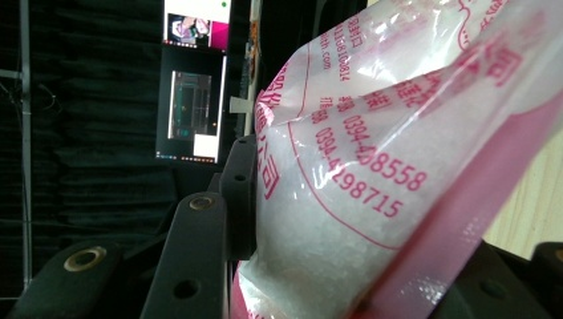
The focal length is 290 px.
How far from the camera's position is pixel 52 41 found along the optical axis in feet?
6.052

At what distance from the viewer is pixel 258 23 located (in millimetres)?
1202

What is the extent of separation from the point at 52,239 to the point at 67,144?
0.705m

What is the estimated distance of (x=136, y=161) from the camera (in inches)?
79.16

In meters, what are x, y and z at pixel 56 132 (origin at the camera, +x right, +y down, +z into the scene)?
(-1.527, -0.187, 1.937)

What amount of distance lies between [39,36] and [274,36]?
66.25 inches

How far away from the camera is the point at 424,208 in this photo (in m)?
0.060

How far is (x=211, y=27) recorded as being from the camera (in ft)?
5.505

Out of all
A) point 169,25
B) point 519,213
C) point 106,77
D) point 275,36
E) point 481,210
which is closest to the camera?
point 481,210

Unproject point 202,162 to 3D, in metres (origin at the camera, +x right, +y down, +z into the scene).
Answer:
(-0.485, 0.018, 1.768)

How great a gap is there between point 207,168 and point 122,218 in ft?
2.603

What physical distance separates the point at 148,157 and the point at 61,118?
611mm

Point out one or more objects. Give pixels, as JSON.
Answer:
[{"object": "bag", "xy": [372, 165]}]

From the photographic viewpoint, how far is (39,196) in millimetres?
1985

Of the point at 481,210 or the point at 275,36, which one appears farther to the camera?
the point at 275,36

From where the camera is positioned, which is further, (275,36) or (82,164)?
(82,164)

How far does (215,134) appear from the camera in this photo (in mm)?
1744

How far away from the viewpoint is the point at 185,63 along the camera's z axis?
168.6 centimetres
